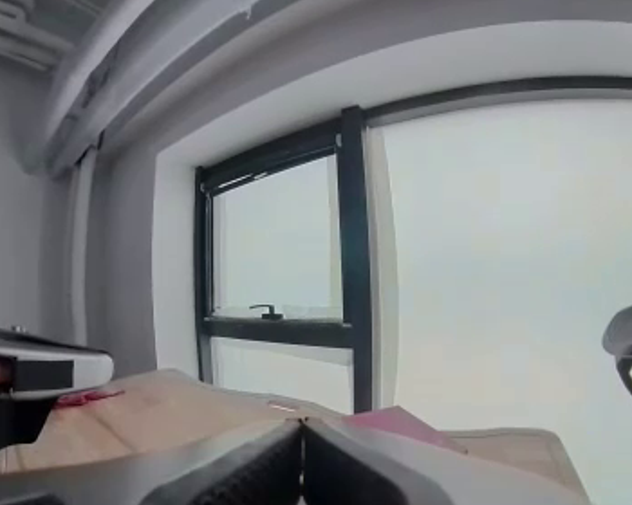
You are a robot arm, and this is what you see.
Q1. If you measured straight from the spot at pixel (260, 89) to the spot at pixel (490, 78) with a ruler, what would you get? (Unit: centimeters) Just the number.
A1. 84.8

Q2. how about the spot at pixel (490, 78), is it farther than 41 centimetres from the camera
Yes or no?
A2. Yes

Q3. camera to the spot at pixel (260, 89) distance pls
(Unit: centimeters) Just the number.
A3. 96.5

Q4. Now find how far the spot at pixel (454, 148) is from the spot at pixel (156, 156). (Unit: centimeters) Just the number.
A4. 139.4

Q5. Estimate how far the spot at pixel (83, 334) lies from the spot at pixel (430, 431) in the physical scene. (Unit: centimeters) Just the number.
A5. 187.2

